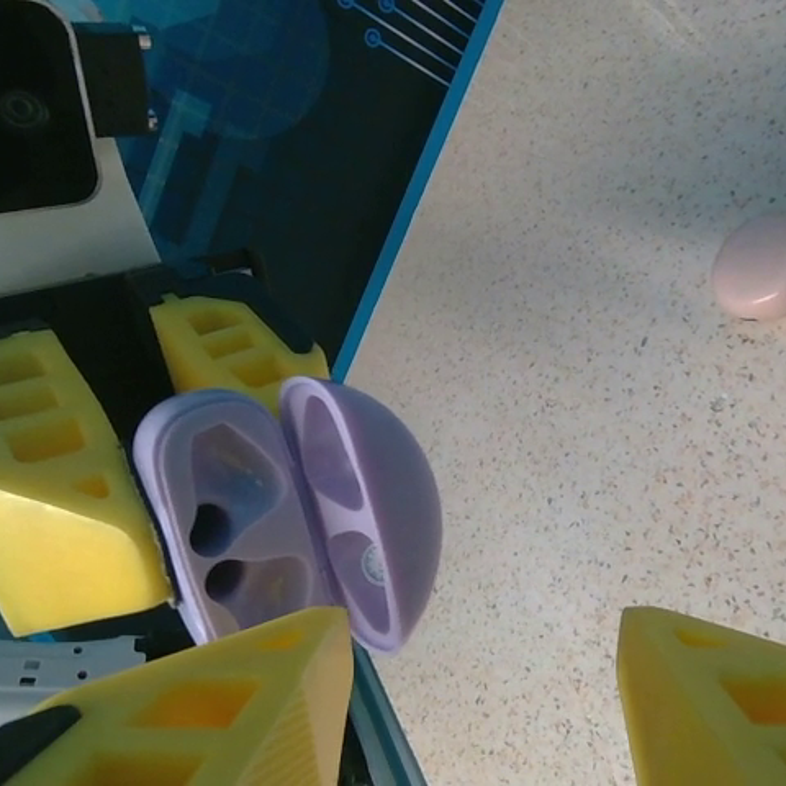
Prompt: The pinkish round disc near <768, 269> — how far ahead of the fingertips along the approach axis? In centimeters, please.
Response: 20.0

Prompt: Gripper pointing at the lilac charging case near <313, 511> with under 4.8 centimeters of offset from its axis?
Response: yes

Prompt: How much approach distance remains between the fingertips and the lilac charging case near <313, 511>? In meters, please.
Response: 0.019

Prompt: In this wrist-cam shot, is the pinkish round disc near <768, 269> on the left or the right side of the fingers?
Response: right

